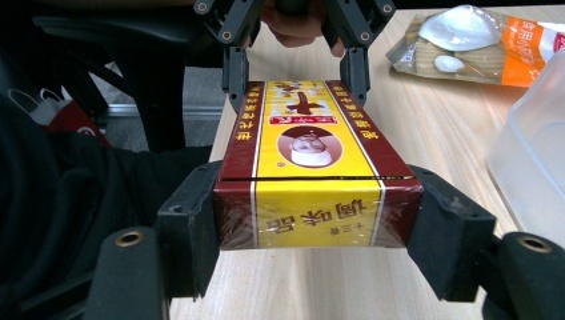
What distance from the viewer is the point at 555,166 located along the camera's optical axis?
196 mm

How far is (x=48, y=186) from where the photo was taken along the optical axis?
23.5cm

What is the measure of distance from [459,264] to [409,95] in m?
0.263

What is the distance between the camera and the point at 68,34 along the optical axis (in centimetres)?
35.7

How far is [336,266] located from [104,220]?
0.645 ft

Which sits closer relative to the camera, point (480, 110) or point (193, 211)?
point (193, 211)

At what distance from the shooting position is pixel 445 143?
252 mm

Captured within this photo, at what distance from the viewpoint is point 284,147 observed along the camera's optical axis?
9.4cm

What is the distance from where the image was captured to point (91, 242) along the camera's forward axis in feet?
0.763

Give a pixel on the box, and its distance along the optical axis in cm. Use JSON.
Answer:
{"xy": [313, 140], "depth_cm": 9.8}

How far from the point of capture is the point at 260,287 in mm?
178

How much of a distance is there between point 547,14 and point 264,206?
544mm

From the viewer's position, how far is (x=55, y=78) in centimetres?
108.0

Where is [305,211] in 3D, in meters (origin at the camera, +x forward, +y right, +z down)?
(0.077, 0.006, 0.014)

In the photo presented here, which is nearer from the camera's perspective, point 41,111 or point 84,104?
point 41,111

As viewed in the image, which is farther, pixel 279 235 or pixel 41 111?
pixel 41 111

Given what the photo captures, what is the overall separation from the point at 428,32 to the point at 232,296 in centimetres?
33.7

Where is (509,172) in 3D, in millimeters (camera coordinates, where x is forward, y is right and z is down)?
(197, 156, 9)
